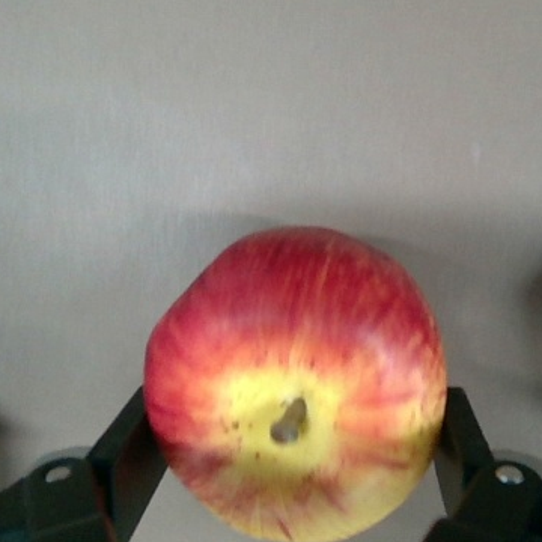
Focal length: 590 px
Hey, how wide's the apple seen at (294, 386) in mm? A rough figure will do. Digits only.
68

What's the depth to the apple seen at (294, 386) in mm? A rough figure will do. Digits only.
117

